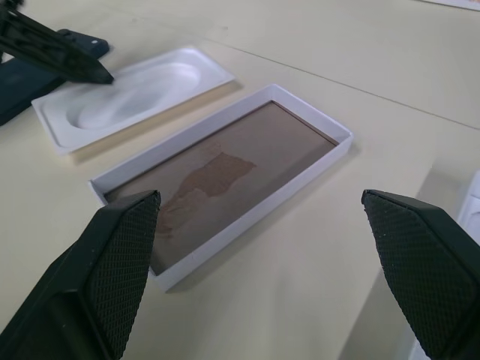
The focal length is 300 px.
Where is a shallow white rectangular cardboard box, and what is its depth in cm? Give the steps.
Location: (79, 114)
Opposite edges: (45, 129), (210, 59)
Size in pixels = √((210 − 45)² + (129 − 59)²) = 179 px
Actual size ≈ 17.3 cm
Distance = focal length × actual size ÷ size in pixels = 300 × 17.3 ÷ 179 = 29.0 cm
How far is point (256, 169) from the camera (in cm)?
22.7
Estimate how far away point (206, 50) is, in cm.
33.5
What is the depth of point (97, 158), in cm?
23.8
